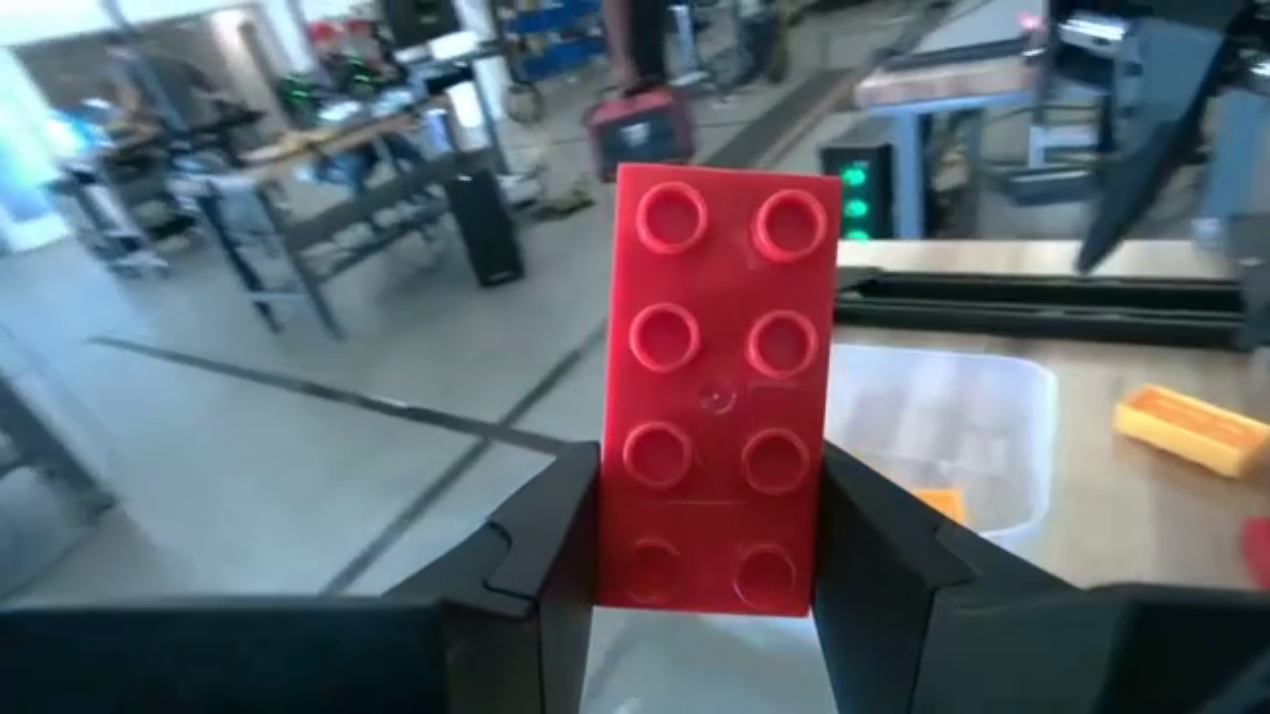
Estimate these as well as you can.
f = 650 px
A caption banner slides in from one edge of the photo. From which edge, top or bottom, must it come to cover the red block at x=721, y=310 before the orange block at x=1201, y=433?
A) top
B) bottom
A)
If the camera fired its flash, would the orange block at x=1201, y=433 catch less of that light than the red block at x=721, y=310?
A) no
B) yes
B)
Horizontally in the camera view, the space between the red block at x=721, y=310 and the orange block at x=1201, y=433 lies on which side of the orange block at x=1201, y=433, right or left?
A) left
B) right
A)
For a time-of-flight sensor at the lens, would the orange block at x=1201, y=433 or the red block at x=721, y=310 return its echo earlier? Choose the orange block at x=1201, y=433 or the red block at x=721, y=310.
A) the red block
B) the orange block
A)
